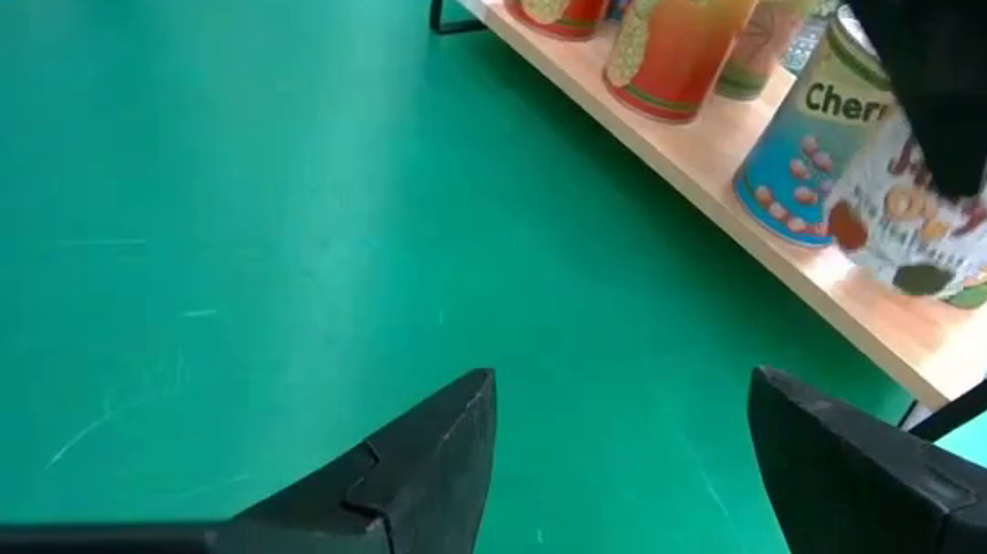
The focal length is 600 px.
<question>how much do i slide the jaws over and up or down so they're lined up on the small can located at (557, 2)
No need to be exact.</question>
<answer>left 2cm, then up 10cm</answer>
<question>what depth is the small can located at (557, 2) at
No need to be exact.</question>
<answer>about 36cm</answer>
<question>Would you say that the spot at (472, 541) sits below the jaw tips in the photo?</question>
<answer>yes</answer>
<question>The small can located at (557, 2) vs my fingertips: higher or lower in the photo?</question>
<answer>higher</answer>
